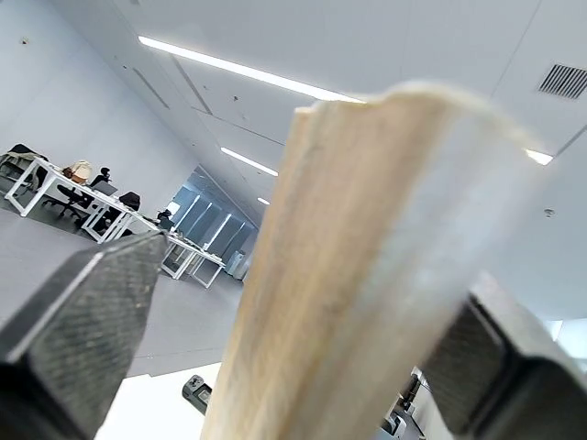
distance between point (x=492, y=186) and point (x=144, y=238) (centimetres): 8.9
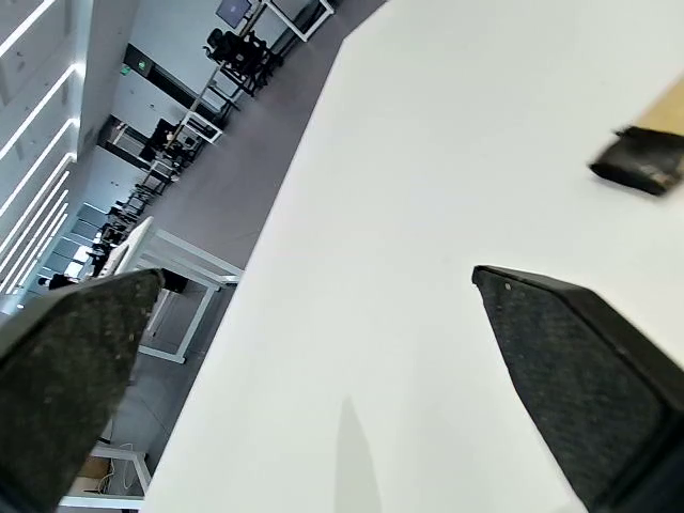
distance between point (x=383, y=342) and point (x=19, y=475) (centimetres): 16.3
